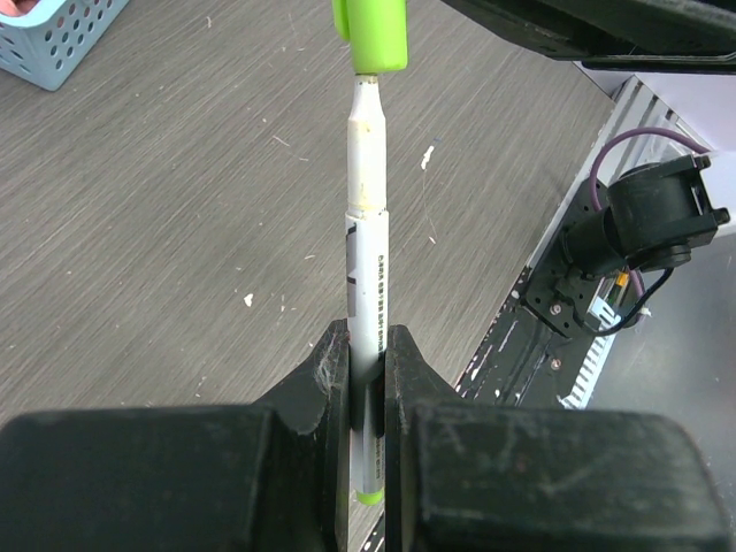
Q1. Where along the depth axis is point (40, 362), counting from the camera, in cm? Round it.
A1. It's 31 cm away.

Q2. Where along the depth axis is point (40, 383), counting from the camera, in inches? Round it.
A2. 12 in, roughly.

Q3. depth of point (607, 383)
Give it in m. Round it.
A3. Roughly 0.47 m from the viewpoint.

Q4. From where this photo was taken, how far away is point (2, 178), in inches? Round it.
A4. I'd say 13 in.

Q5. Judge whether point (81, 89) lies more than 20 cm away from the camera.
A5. yes

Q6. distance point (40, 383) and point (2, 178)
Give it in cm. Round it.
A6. About 16 cm apart.

